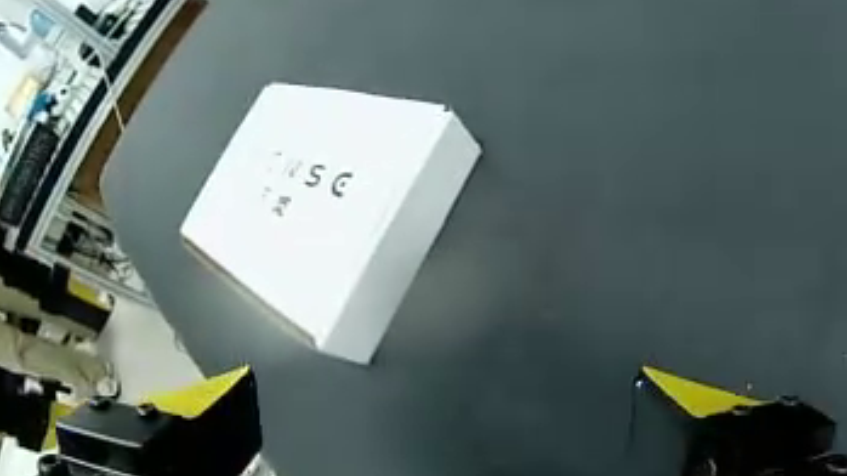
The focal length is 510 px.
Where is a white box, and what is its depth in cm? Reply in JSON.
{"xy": [333, 188], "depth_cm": 27.6}
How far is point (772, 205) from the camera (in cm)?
19.2
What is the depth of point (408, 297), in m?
0.269
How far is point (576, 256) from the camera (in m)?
0.232
